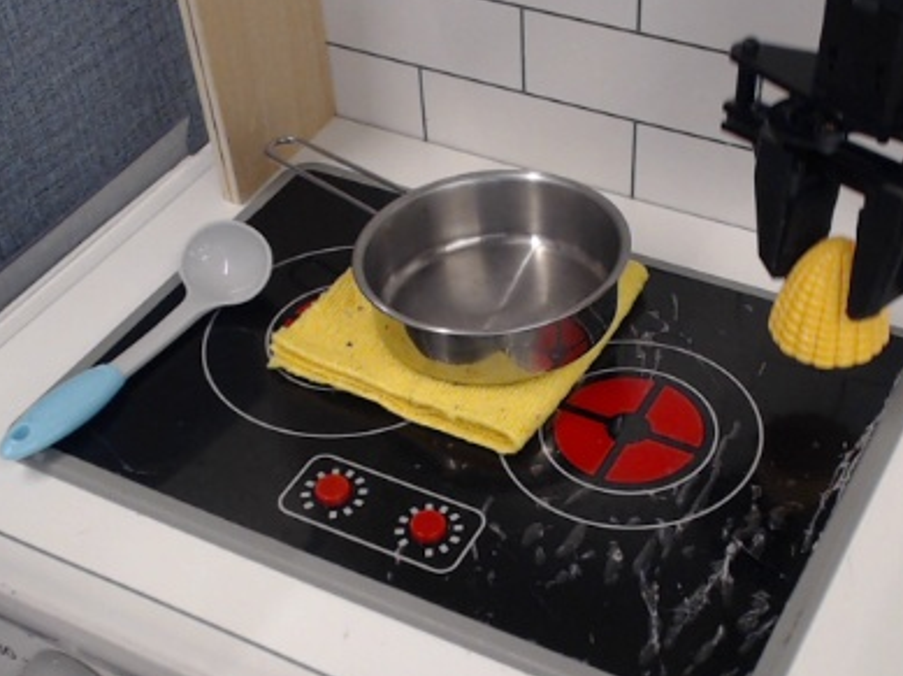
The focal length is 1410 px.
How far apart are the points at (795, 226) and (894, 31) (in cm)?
8.1
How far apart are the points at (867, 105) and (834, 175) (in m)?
0.032
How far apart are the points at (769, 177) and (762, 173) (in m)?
0.003
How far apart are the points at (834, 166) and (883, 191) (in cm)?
2.7
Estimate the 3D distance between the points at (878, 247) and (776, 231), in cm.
4.0
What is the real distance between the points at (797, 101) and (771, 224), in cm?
3.9
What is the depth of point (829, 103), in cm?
41.5
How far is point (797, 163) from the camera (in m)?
0.436
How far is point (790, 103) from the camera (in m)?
0.438
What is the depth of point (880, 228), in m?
0.419
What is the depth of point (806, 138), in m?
0.436
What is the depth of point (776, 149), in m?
0.435
